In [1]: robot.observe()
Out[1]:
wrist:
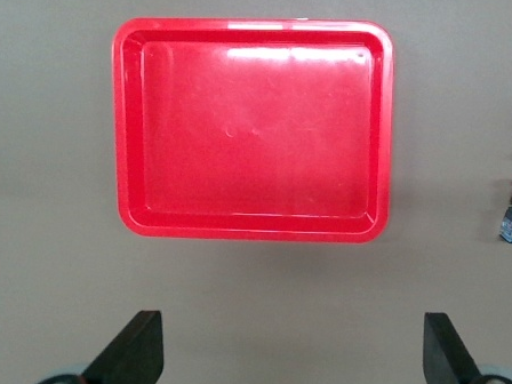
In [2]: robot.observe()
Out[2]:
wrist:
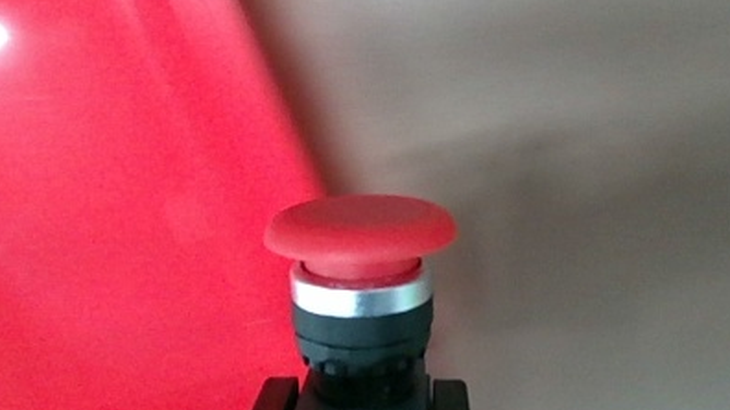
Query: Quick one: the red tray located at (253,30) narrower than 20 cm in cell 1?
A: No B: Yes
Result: A
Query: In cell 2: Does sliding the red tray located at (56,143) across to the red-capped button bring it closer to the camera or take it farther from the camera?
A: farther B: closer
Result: B
